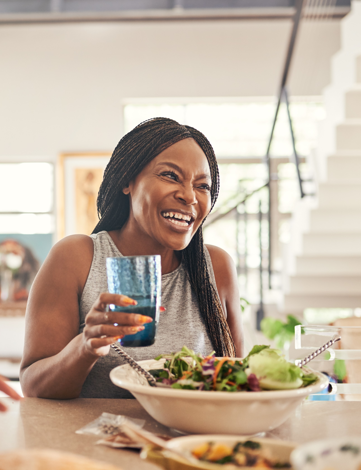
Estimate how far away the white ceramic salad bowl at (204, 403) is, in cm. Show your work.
Endpoints: (109, 374), (328, 384)
True size ≈ 31.8 cm
Size in the image = sqrt((328 - 109)^2 + (384 - 374)^2) = 219 px
Focal length ≈ 470 px
Depth = focal length * true size / size in the image = 470 * 31.8 / 219 = 68.2 cm
